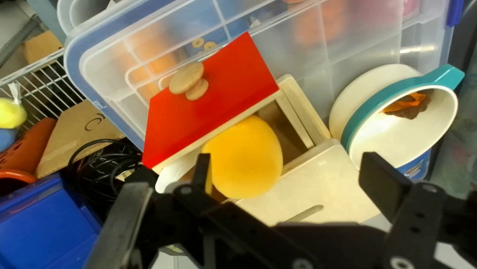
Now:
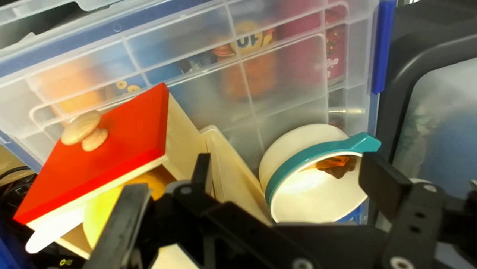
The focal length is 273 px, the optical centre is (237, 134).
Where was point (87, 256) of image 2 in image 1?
hidden
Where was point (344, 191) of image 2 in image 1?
[416, 133]
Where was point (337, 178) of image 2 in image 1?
[411, 118]
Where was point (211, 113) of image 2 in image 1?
[285, 62]
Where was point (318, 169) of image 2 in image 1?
[387, 113]
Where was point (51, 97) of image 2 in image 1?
[144, 57]
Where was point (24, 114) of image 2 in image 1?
[120, 76]
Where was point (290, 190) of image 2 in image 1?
[359, 137]
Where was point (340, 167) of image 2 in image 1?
[413, 107]
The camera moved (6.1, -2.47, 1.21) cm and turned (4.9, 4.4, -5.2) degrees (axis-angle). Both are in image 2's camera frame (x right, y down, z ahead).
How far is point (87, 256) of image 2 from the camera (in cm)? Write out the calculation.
Match in image 1: hidden, so can't triangulate
Depth by eye ≈ 21.8 cm
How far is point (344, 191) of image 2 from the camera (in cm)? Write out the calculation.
Match in image 1: (416, 133)
Lens distortion: small
Corrected for the turn = (416, 133) rotated by (-4.9, -4.4, 5.2) degrees = (387, 171)
Shift in x = 387 − 344 = 43 px
Pixels from centre = 387 − 237 = 150 px
Depth = (focal length × move right − pixels from centre × move ahead) ÷ shift = (273 × 6.1 − 150 × 1.21) ÷ 43 = (1665.3 − 181.5) ÷ 43 = 1483.8 ÷ 43 = 34.5 cm
